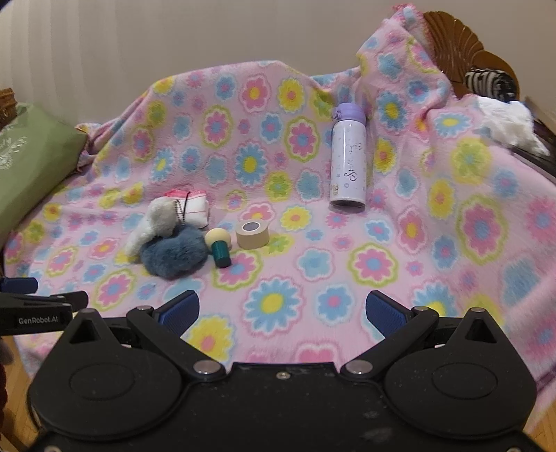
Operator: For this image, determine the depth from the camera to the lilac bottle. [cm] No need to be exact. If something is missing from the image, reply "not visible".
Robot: 41 centimeters.
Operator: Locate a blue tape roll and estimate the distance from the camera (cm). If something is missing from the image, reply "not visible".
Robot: not visible
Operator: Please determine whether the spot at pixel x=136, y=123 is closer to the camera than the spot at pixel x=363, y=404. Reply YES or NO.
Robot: NO.
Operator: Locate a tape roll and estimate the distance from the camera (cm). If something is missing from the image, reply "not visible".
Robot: x=252, y=235, 36 centimeters
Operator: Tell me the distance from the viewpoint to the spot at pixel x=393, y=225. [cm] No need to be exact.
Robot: 38 centimeters.
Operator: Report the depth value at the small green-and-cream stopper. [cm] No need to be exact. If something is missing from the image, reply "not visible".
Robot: 34 centimeters.
